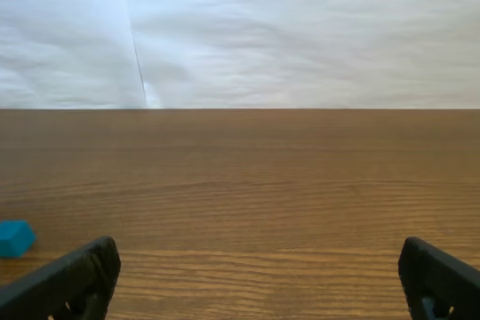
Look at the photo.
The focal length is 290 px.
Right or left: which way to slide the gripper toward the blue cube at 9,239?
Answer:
left
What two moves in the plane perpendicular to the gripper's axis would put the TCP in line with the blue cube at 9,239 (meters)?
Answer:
left 0.255 m, down 0.133 m
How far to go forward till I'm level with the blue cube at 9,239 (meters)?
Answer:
0.143 m
